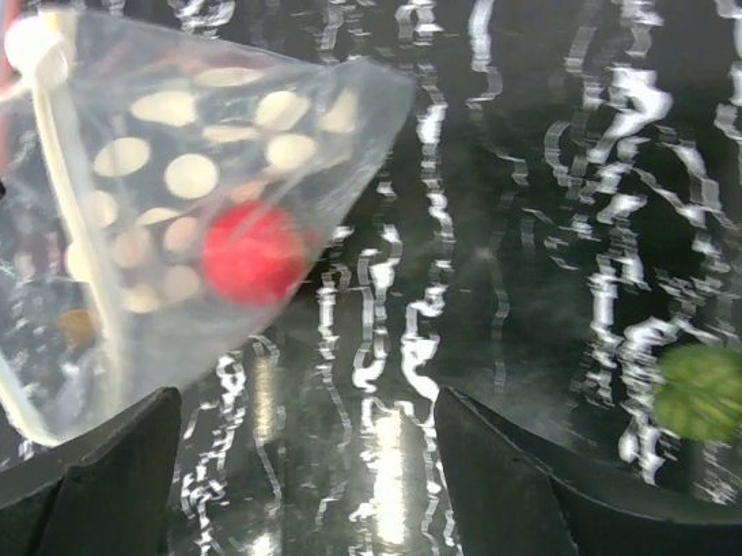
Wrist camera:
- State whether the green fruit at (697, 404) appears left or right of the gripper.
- Pretty sure it's right.
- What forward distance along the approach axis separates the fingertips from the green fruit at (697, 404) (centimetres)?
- Approx. 7.3 cm.
